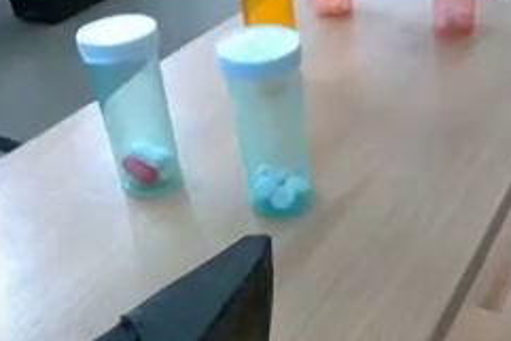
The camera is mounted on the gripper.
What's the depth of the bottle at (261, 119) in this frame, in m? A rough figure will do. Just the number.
0.22
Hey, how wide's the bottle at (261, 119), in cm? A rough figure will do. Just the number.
2
